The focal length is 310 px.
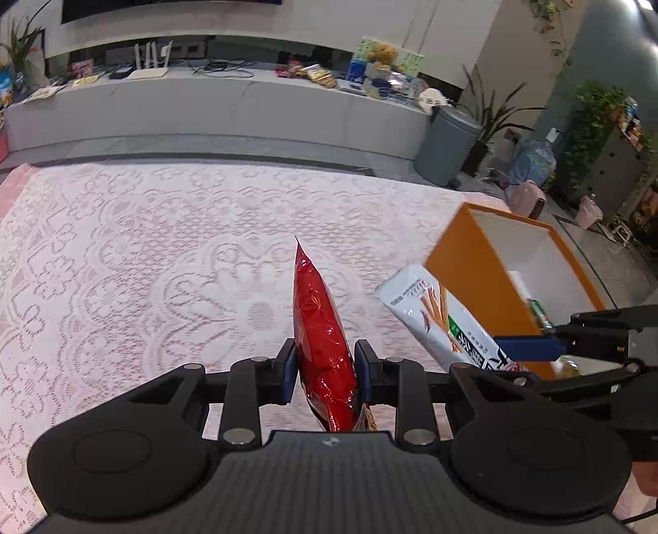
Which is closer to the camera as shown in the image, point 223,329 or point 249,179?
point 223,329

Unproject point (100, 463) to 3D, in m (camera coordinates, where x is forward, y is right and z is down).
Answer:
(0.040, -0.046, 0.038)

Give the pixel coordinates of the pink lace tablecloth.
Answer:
(143,255)

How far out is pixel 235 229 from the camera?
376 millimetres

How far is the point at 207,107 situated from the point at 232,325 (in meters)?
1.306

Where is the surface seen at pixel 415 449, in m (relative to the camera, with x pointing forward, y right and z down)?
(0.057, 0.018, 0.038)

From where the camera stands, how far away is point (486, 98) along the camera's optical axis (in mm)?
1505

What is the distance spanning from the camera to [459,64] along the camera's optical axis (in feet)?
4.523

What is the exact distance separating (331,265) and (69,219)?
0.382 metres

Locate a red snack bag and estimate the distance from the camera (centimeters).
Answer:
(322, 337), 12.2 centimeters

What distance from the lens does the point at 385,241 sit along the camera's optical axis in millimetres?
432

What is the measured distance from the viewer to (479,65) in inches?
53.87

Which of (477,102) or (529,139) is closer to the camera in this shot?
(477,102)

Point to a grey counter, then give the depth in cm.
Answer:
(246, 102), 121.6 cm

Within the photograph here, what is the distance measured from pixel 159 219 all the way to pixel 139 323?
6.23 inches

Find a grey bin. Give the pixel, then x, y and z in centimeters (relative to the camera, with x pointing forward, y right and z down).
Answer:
(445,143), at (135.0, 57.6, -65.5)

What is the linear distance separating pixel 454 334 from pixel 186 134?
1519mm

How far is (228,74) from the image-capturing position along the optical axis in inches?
45.03

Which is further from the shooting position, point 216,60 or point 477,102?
point 477,102

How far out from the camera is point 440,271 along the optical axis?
37.3cm

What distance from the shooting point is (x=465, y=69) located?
140.1 cm
